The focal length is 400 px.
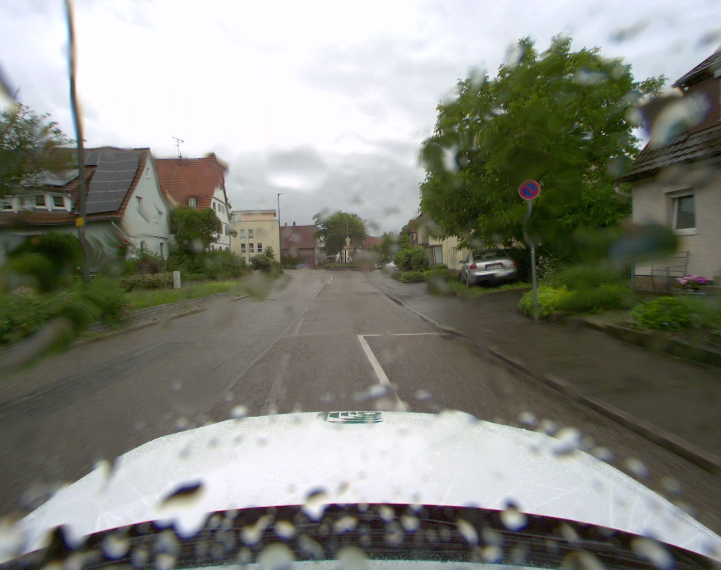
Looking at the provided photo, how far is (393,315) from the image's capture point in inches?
453

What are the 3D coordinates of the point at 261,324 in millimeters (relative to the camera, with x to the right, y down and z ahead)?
(-2565, 979, 10207)

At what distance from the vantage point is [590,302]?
8.28 metres

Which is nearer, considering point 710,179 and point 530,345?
point 530,345

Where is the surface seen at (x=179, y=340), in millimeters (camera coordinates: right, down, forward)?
(-3728, 1115, 8072)

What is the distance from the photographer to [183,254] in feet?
90.9

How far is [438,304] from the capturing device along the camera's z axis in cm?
1338

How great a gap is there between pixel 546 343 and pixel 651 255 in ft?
18.8

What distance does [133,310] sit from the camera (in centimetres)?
953

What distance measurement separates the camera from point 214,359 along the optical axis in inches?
257

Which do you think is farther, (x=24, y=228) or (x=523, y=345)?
(x=24, y=228)

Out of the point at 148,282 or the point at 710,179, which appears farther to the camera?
the point at 148,282

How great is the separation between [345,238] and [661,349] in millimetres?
61438

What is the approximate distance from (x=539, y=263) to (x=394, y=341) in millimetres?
9476

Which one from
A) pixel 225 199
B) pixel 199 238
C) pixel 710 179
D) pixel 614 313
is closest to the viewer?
pixel 614 313

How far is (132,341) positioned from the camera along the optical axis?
806 centimetres

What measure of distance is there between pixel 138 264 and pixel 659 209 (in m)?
22.3

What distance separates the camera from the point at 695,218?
9.00 m

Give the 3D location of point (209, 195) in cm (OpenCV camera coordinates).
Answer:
(-1535, -886, 3925)

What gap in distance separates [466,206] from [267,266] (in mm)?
20756

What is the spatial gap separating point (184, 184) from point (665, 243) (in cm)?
4027

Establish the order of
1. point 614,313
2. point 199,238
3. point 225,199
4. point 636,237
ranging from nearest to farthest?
point 614,313
point 636,237
point 199,238
point 225,199

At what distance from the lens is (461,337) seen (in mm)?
8070
